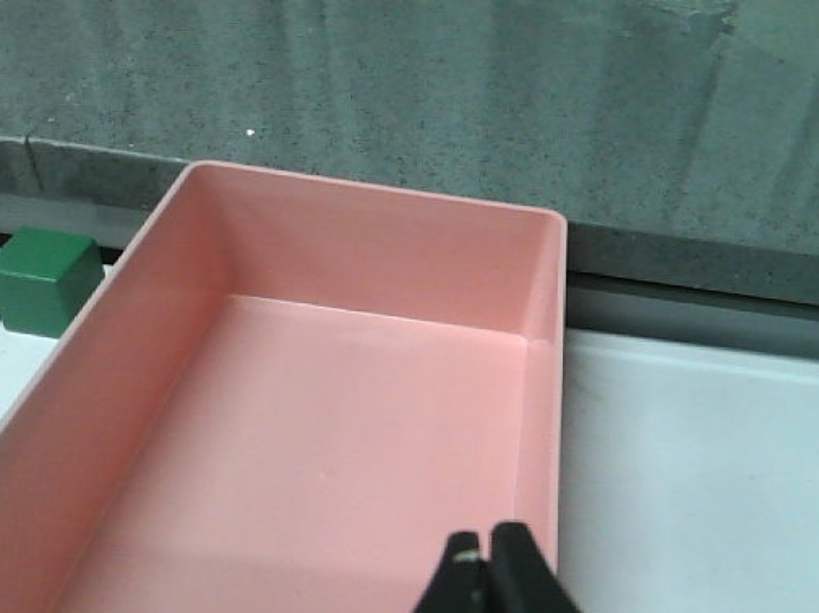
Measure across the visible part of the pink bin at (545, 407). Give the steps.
Physical size ≈ 23.7 cm
Edge pixels: (3, 423), (557, 502)
Size in pixels = sqrt((557 - 3)^2 + (502 - 423)^2) = 560 px
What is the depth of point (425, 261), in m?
0.533
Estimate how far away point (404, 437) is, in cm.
48.5
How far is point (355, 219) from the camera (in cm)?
51.5
